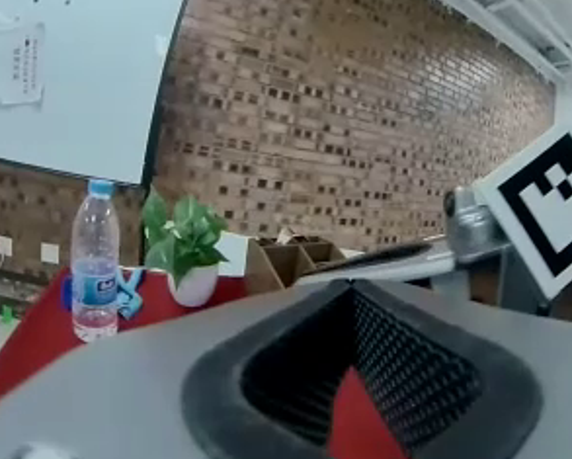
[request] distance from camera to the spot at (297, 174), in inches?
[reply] I'd estimate 64.9 in.
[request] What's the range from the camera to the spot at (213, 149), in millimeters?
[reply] It's roughly 1471 mm from the lens.
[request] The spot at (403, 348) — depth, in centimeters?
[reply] Depth: 8.8 cm.
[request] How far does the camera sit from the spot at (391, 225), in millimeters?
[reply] Maybe 1972 mm.
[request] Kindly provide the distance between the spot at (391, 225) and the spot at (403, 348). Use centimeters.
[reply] It comes to 200.5 cm.
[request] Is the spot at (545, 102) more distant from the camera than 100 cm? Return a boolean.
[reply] True
